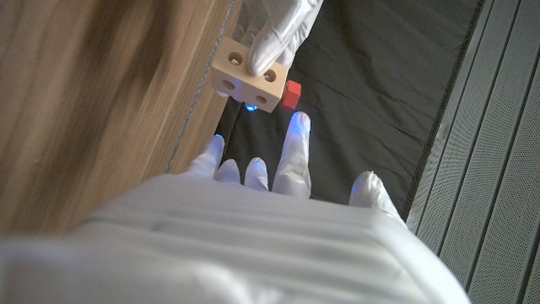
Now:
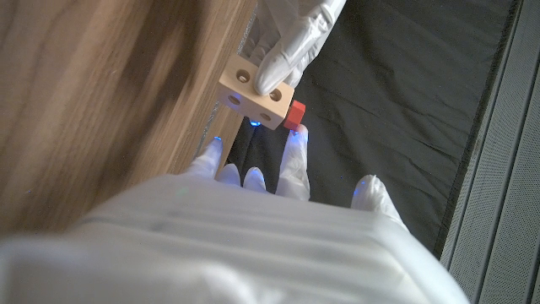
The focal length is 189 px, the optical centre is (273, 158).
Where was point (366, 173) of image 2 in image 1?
[343, 154]
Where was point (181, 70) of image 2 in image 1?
[165, 53]
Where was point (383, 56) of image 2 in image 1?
[362, 42]
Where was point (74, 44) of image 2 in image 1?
[69, 29]
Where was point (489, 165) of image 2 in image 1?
[454, 149]
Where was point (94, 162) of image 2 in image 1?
[89, 137]
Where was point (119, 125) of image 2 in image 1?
[109, 104]
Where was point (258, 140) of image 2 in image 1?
[242, 121]
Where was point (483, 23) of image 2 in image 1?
[453, 14]
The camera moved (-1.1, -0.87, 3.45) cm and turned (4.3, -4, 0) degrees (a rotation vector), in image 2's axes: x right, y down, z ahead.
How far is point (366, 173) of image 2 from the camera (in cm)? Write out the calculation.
Same point in image 1: (343, 154)
Lens distortion: small
Corrected for the turn = (343, 154) rotated by (-4.3, 4, 0) degrees = (359, 168)
Parallax in x = 359 − 366 = -7 px, too small to triangulate
Depth by eye ≈ 65.8 cm
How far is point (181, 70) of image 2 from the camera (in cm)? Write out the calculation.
Same point in image 1: (165, 53)
Lens distortion: small, but non-square pixels can throw off triangulation
Depth by eye ≈ 24.3 cm
